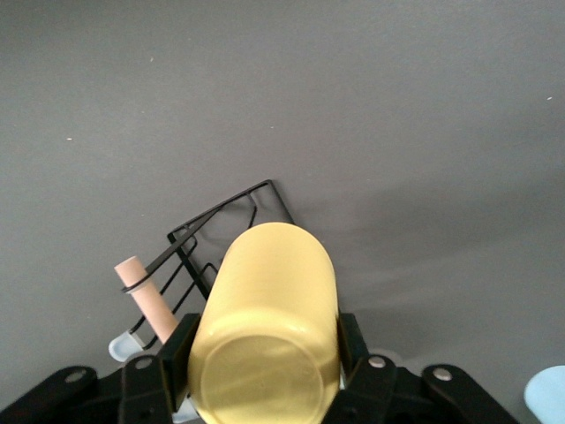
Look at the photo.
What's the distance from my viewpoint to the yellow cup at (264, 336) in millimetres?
Around 120 millimetres
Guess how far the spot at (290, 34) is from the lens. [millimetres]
Around 321 millimetres
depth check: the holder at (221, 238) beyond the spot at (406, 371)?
Yes
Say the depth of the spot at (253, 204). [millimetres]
Around 366 millimetres
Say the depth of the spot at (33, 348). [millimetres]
Around 447 millimetres
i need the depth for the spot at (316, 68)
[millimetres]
Around 327 millimetres
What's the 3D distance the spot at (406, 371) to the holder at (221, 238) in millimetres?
Around 291 millimetres
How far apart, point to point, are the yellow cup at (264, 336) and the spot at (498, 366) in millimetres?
Around 394 millimetres
